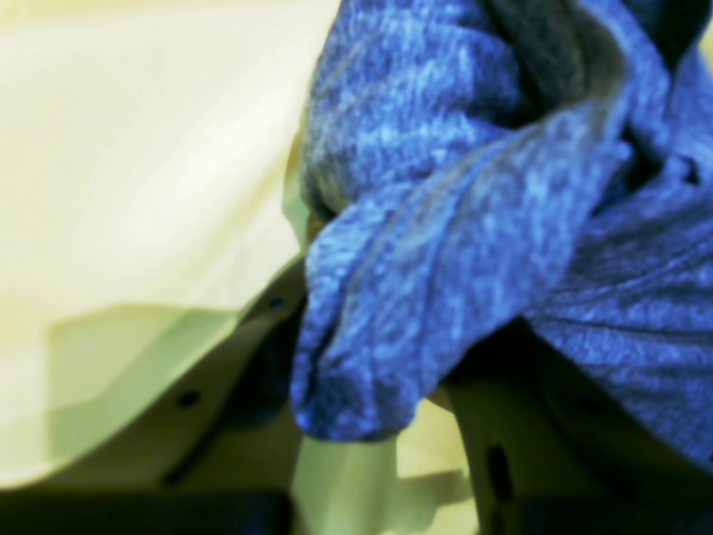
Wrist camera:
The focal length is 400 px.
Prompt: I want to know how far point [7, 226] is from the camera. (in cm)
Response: 9.9

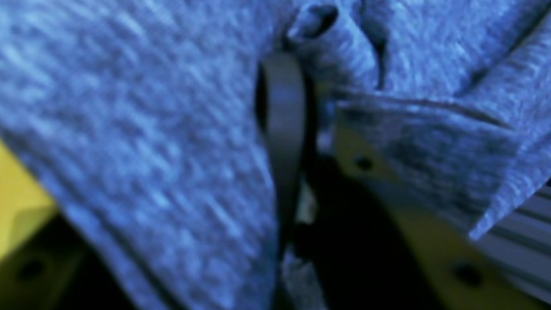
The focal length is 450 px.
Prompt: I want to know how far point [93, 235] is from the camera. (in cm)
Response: 7.0

